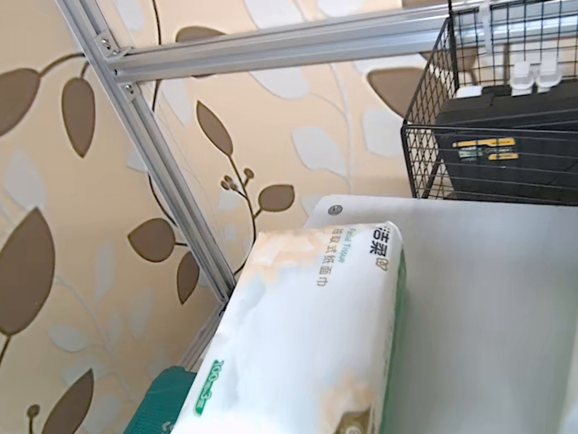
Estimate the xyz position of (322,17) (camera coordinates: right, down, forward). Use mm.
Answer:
(35, -191, 513)

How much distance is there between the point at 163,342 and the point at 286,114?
447mm

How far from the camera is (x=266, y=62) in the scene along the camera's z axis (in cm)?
55.7

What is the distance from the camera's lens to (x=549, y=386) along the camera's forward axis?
227 millimetres

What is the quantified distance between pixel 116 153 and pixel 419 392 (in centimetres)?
59.7

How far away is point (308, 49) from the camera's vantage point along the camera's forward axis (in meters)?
0.517

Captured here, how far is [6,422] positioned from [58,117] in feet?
1.240

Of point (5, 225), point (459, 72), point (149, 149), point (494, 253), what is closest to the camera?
point (494, 253)

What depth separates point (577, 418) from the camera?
0.163 m

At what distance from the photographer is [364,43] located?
0.480 meters

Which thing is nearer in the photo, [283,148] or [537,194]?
[537,194]

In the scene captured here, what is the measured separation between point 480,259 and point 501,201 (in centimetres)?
7.8

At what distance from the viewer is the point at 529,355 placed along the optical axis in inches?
9.53

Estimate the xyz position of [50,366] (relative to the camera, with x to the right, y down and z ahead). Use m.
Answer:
(-0.332, 0.196, 0.654)

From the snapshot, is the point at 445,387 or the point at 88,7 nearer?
the point at 445,387

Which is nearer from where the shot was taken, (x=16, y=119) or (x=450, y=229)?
(x=450, y=229)

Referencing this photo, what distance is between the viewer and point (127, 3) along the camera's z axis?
61.8 centimetres

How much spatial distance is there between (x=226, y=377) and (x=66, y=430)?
0.595 meters

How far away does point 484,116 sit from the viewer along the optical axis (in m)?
0.311

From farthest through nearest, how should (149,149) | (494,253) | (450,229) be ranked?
(149,149), (450,229), (494,253)

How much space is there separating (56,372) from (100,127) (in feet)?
1.083

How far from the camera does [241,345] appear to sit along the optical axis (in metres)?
0.230

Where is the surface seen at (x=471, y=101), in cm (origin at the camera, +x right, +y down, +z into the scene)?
(12.0, -7.0, 32.2)
